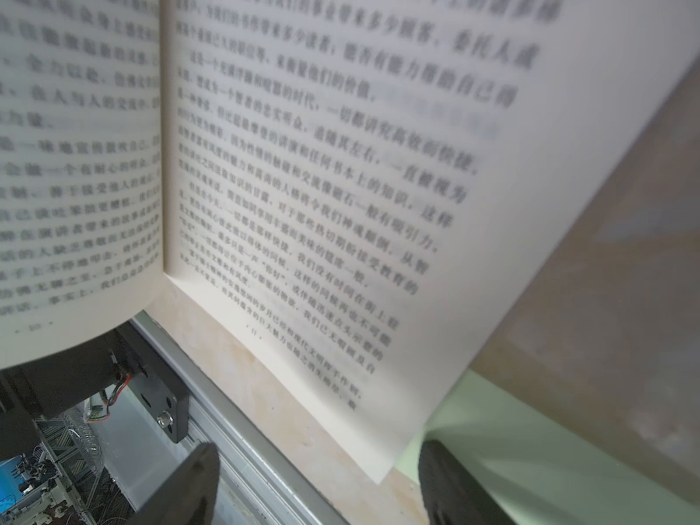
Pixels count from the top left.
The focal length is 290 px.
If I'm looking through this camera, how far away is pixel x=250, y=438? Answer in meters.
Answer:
In camera coordinates, pixel x=250, y=438 has a depth of 0.174 m.
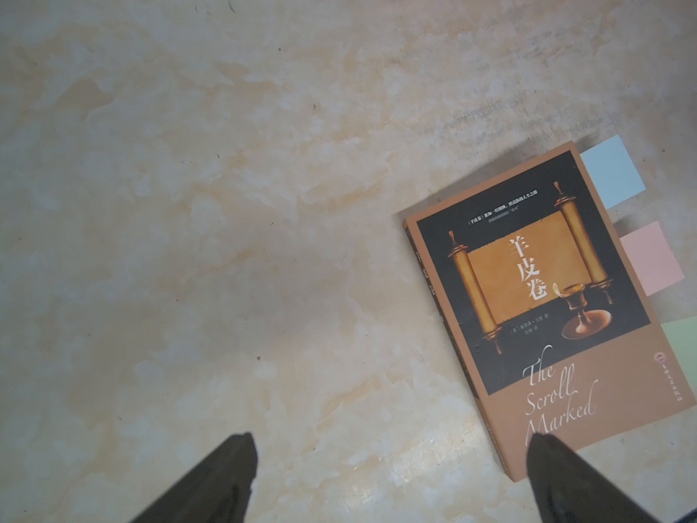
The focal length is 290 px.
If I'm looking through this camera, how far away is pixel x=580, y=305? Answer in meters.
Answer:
In camera coordinates, pixel x=580, y=305 has a depth of 0.198 m.
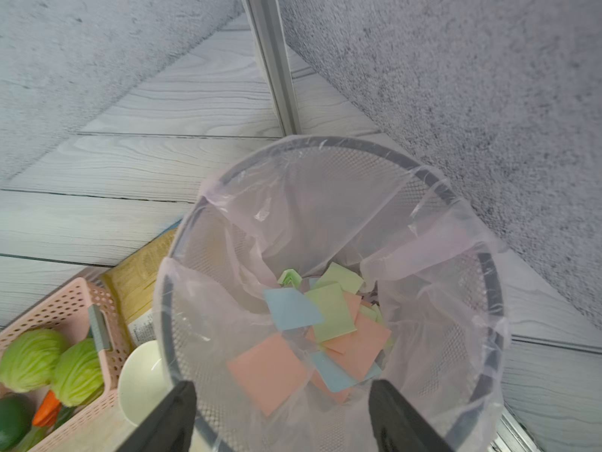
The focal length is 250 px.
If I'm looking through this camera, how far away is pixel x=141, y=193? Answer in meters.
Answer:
In camera coordinates, pixel x=141, y=193 has a depth of 0.427 m.
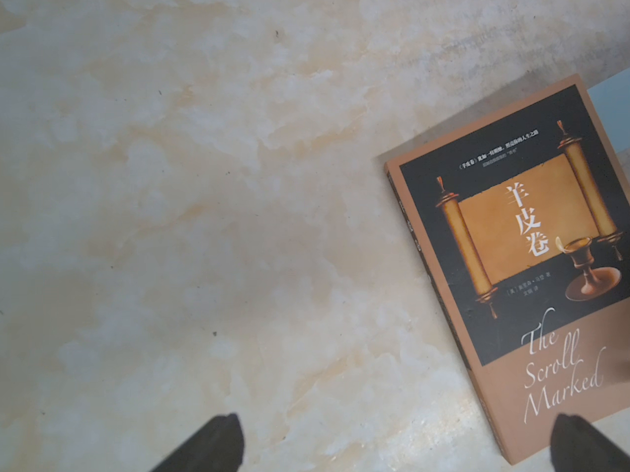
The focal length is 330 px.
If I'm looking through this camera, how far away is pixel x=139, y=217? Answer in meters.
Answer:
In camera coordinates, pixel x=139, y=217 has a depth of 0.233 m.
